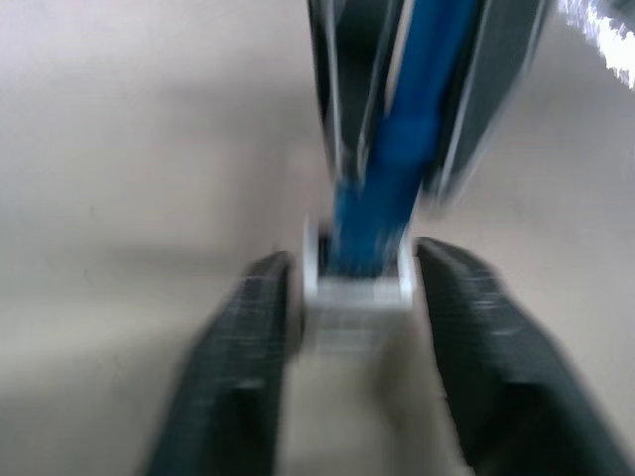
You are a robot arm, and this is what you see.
**Question:** Which object has the greater depth, the spot at pixel (357, 126) or the spot at pixel (182, 259)?
**Answer:** the spot at pixel (182, 259)

**Question:** Give me the depth of the spot at pixel (353, 287). Report lengths in cm.
**Answer:** 8.7 centimetres

**Question:** what is distance between the spot at pixel (352, 232) and the spot at pixel (182, 259)
Report lengths in cm.
**Answer:** 5.2 centimetres

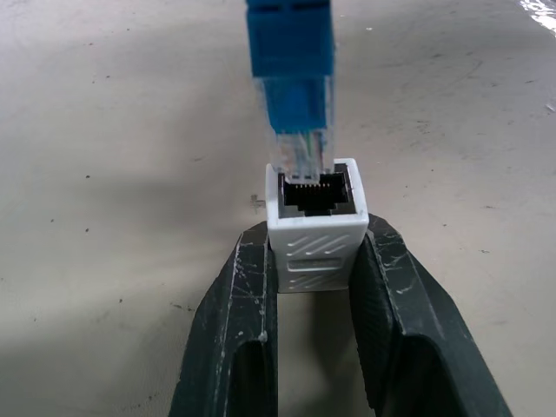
**Question:** Which object has the greater depth, the spot at pixel (426, 62) or the spot at pixel (354, 263)?
**Answer:** the spot at pixel (426, 62)

**Question:** Give me the depth of the spot at pixel (526, 382). Report lengths in cm.
**Answer:** 7.9 centimetres

**Question:** what is distance between the spot at pixel (27, 373) and the spot at pixel (526, 382)
Report lengths in cm.
**Answer:** 12.2 centimetres

